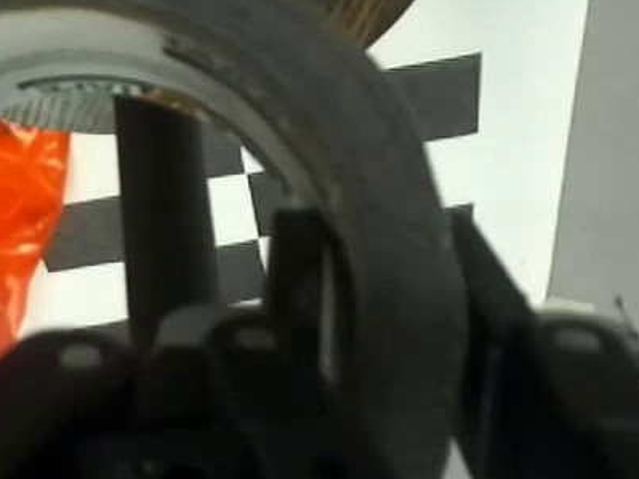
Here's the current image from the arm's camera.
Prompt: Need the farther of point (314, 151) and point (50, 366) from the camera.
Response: point (314, 151)

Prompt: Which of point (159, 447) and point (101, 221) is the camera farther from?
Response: point (101, 221)

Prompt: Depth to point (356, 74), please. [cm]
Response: 15.6 cm

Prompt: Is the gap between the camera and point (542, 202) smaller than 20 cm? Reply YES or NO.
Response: NO

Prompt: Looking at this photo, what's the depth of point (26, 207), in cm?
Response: 39.3 cm

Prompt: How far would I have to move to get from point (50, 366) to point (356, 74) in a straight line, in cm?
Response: 6.1 cm

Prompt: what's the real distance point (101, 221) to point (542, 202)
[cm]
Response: 16.3 cm

